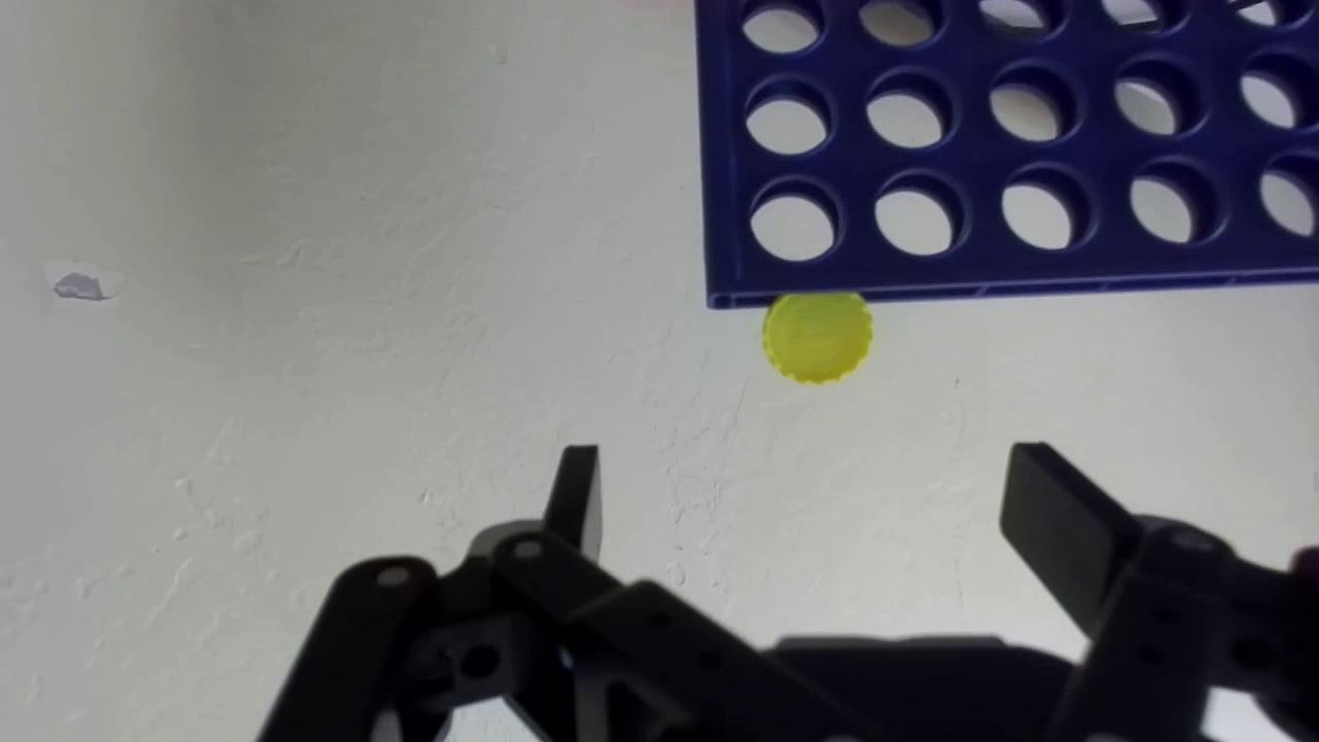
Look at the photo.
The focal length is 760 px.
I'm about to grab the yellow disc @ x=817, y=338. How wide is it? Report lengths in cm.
3.1 cm

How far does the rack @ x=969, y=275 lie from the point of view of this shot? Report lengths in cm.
20.4 cm

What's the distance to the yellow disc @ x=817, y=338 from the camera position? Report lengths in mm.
216 mm

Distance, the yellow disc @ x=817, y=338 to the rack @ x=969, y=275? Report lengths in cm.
4.3 cm

